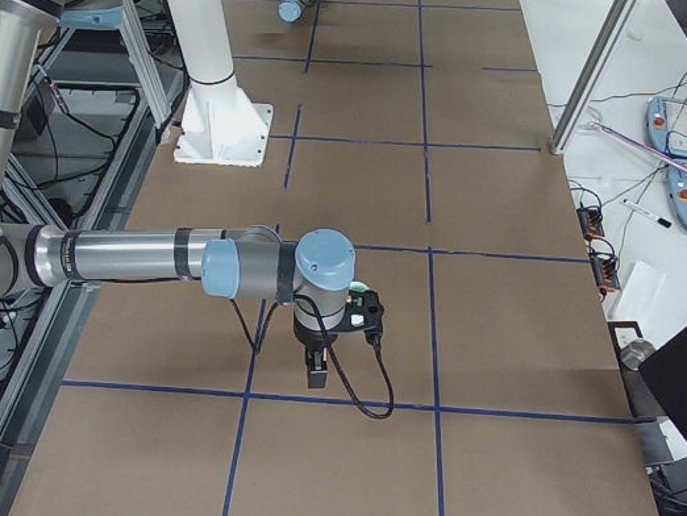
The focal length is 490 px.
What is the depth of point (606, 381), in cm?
104.3
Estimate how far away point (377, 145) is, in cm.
146.8
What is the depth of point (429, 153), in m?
1.45
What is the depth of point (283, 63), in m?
1.71
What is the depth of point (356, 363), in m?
1.07
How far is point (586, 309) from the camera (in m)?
1.15
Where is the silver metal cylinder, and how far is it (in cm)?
(636, 352), 109.9 cm
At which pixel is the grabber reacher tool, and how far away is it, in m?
(628, 138), 1.642 m
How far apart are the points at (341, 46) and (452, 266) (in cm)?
101.1
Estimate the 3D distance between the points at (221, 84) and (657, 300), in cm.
127.6
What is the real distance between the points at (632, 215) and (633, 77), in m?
0.74
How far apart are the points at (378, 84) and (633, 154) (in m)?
0.87
